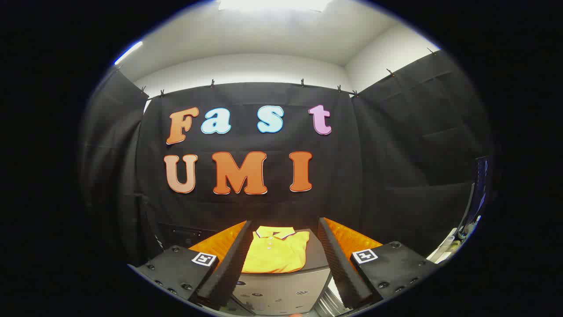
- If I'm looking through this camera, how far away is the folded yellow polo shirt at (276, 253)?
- 39.9 centimetres
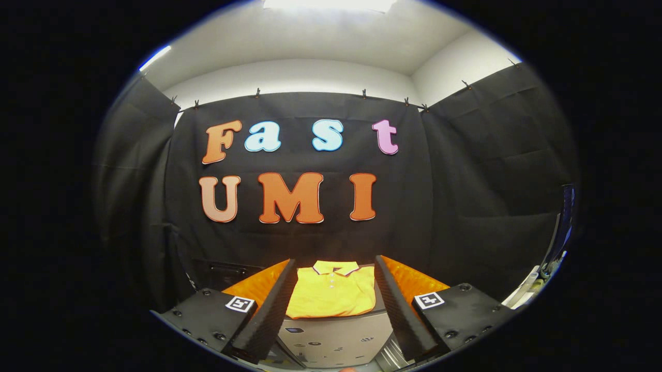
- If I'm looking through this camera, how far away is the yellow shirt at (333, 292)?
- 40.7 centimetres
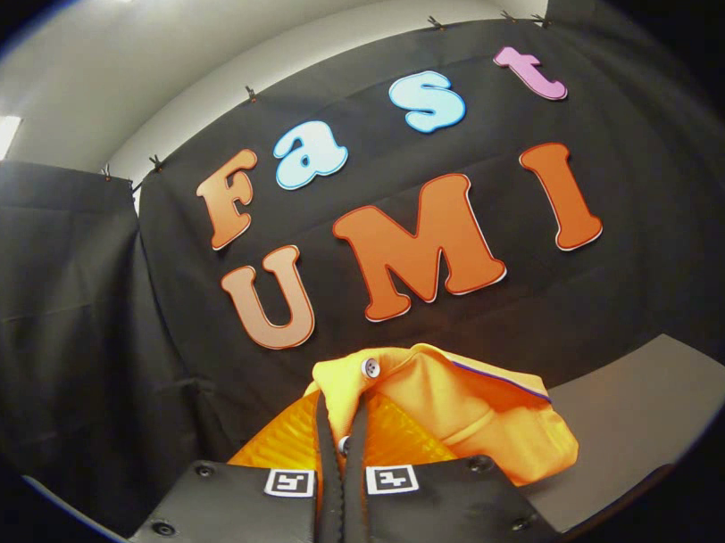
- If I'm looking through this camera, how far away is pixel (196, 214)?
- 93.9 centimetres
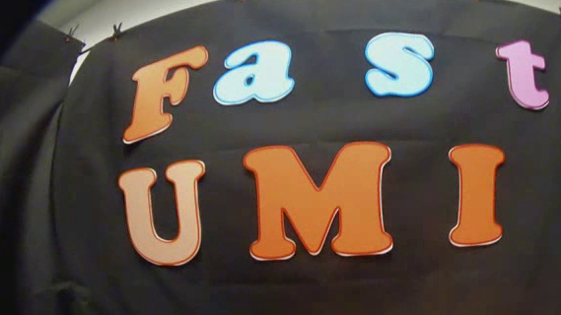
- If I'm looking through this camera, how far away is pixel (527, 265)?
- 69.0 centimetres
